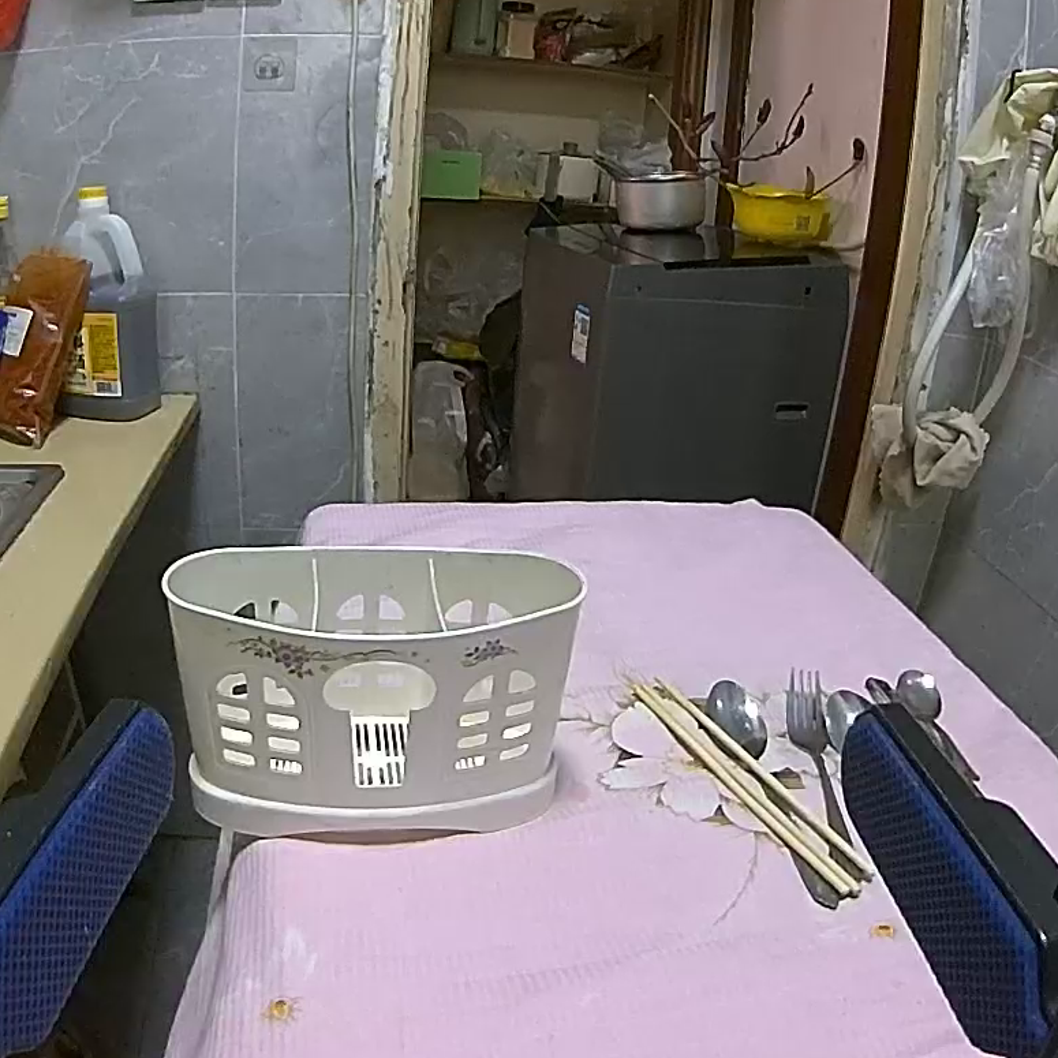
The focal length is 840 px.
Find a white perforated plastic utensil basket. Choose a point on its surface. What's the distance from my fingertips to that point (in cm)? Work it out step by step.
Where the fingertips would meet: pixel (507, 693), depth ≈ 13.1 cm
White perforated plastic utensil basket: pixel (358, 690), depth ≈ 34.4 cm
Ahead = object depth − fingertip depth = 34.4 − 13.1 = 21.3 cm
Right of the fingertips ≈ -6.3 cm
Down from the fingertips ≈ 5.6 cm
Total distance = √(ahead² + right² + down²) = √(21.3² + (-6.3)² + 5.6²) = 22.9 cm
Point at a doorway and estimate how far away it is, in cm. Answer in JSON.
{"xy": [927, 36], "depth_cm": 94.5}
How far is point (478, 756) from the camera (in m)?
0.379
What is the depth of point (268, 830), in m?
0.372
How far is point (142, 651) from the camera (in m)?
1.056
